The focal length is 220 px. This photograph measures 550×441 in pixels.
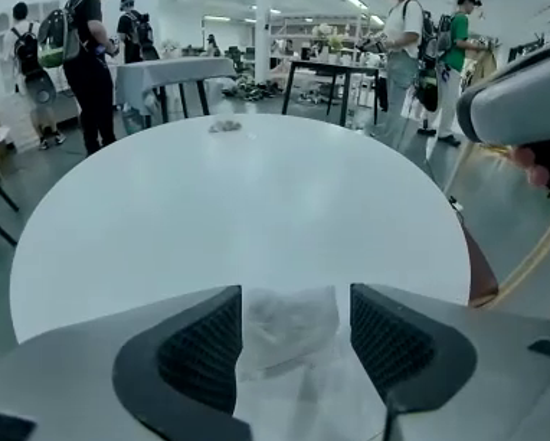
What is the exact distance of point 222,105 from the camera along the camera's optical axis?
3.079 m

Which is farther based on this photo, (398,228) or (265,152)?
(265,152)

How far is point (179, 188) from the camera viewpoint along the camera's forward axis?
243 millimetres

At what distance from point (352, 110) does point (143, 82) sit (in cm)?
303.7

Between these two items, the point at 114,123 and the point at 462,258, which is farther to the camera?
the point at 114,123

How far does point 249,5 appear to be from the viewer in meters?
4.303

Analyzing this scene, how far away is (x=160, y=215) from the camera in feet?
0.688

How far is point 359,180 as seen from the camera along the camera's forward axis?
261 millimetres

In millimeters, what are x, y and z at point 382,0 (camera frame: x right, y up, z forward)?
(2522, 5167, 3198)

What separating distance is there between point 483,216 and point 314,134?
5.515ft

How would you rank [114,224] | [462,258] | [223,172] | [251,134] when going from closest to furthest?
[462,258] < [114,224] < [223,172] < [251,134]

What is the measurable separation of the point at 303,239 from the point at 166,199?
0.153m

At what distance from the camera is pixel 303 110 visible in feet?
9.815

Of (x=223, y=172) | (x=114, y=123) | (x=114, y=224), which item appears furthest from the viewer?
(x=114, y=123)

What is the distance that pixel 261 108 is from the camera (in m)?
2.965

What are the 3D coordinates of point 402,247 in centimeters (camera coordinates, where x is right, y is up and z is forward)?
(11.5, -2.8, 18.2)

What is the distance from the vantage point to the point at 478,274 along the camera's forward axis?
0.420 m

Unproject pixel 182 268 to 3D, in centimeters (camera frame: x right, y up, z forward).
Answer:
(-7.3, -3.9, 17.0)

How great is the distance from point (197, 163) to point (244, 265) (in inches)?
6.98

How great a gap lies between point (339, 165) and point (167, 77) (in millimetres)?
1530

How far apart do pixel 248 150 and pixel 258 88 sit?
4.148 m

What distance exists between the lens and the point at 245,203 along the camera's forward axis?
0.228 m

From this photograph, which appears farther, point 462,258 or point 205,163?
point 205,163
